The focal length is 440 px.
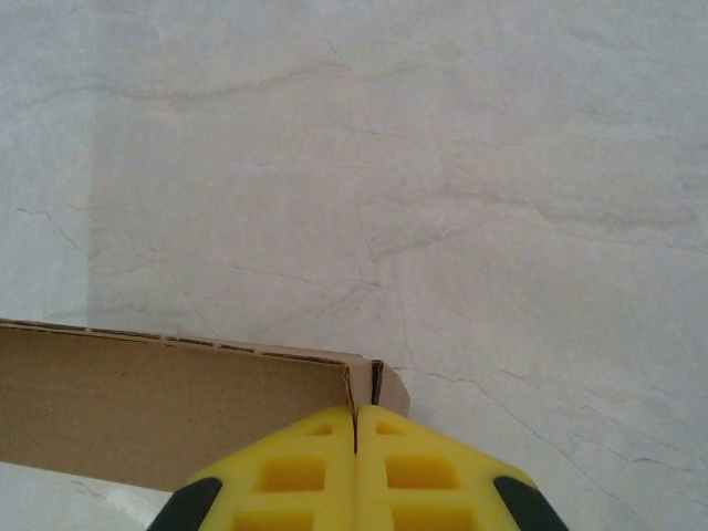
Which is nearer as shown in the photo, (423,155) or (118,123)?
(423,155)

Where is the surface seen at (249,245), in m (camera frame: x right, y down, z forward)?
(-0.069, -0.015, 0.301)

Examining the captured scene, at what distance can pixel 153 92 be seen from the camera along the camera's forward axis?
14.13 inches

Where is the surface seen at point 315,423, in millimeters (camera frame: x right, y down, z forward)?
(-6, 30, 83)

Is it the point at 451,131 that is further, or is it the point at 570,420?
the point at 451,131

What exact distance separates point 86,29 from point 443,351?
1.381ft

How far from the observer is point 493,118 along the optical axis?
0.309 metres

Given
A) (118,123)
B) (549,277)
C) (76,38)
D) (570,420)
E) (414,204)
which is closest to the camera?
(570,420)

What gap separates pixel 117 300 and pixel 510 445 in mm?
269

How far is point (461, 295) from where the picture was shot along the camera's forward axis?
271 millimetres

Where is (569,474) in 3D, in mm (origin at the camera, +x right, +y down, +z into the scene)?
(119, 112, 232)

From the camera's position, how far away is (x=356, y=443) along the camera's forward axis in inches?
2.93

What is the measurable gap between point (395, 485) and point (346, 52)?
344 millimetres

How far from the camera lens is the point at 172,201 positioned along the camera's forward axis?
1.053 feet

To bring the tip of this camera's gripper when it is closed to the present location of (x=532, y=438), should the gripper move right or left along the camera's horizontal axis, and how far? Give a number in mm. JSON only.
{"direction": "right", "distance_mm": 101}

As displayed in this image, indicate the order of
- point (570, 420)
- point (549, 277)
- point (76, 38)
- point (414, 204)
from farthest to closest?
point (76, 38) → point (414, 204) → point (549, 277) → point (570, 420)

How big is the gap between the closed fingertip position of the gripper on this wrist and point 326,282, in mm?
194

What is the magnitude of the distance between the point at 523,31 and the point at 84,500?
0.441 metres

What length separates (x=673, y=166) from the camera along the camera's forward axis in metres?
0.281

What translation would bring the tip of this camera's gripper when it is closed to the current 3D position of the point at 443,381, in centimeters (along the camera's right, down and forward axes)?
(5.4, 3.2, 16.3)

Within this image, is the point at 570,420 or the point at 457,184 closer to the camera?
the point at 570,420

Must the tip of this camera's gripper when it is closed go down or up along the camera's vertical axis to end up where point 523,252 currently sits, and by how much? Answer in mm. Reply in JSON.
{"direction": "up", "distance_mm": 44}

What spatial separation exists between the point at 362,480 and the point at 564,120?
312 mm

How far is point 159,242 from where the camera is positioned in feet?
1.020

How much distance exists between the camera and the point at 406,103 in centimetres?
32.3

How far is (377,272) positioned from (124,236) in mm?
188

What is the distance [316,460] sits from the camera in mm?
71
